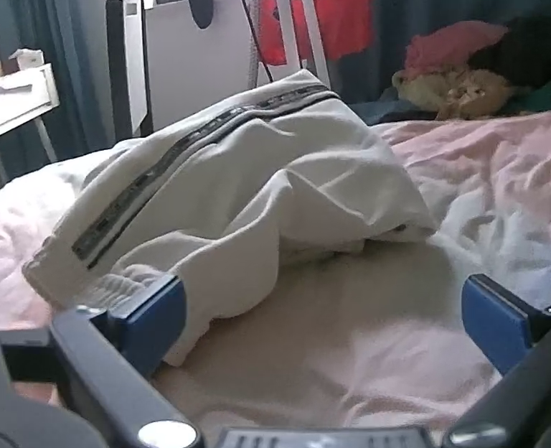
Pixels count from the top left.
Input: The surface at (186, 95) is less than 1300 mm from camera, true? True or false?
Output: false
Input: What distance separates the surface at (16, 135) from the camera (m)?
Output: 1.876 m
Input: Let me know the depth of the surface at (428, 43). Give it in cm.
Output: 131.0 cm
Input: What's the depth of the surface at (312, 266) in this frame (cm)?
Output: 43.5 cm
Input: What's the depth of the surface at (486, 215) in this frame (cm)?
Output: 43.4 cm
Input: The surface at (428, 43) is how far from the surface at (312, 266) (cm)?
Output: 107.7 cm
